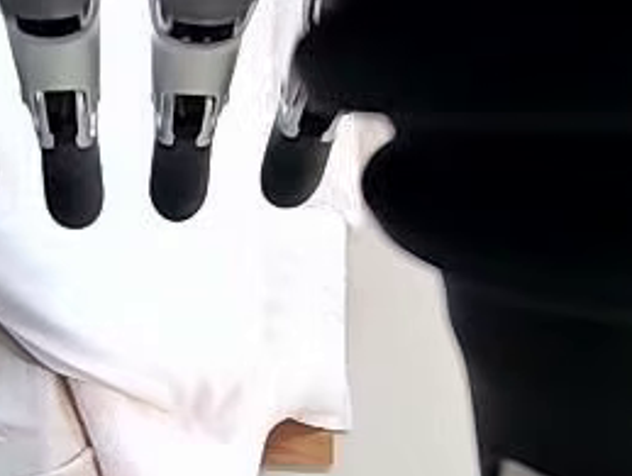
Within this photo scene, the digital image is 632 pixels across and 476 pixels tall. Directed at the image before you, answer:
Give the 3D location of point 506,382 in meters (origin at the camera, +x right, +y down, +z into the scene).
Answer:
(0.021, 0.016, 0.089)

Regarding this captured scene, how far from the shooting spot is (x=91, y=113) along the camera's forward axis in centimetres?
16.4

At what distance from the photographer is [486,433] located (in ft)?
0.32

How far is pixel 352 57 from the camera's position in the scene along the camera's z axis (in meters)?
0.08

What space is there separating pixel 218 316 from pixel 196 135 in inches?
14.68

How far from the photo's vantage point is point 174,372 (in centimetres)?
48.6

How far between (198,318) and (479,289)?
17.56 inches

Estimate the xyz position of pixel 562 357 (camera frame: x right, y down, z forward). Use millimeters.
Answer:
(25, 13, 83)

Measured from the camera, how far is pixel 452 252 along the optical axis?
0.273 feet

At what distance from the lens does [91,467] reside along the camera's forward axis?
440 mm

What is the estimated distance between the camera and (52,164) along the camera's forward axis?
0.573 ft

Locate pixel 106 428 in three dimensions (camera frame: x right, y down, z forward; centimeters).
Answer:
(-12.6, 11.4, 43.9)

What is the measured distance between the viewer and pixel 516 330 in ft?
0.28

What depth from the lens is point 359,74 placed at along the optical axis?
78mm
